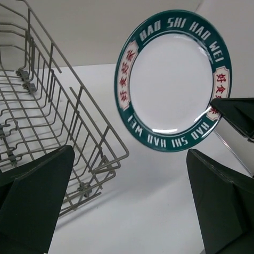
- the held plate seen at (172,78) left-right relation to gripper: right
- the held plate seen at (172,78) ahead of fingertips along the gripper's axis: 18.6 cm
